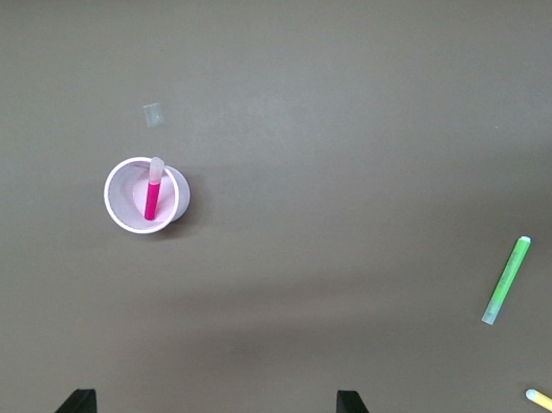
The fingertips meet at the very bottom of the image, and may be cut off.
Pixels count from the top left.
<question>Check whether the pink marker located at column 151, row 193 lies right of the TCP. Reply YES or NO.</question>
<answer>NO</answer>
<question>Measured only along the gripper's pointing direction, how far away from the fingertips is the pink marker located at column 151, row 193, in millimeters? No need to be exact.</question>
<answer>355</answer>
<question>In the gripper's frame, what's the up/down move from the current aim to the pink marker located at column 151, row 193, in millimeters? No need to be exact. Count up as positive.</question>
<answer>96</answer>
